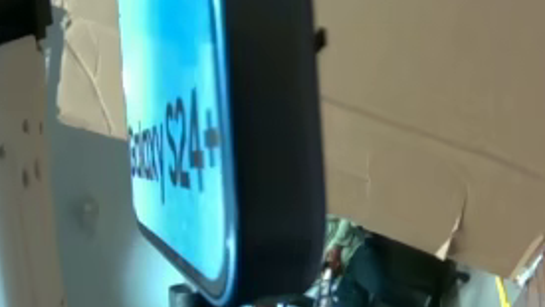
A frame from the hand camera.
### Please report the distance between the lens and the point at (530, 262).
0.860 m

### Please report the distance between the lens and the point at (444, 195).
0.855 m

### Please report the distance between the lens and the point at (411, 86).
0.811 m

### Please report the distance between the lens and the point at (203, 199).
0.059 m

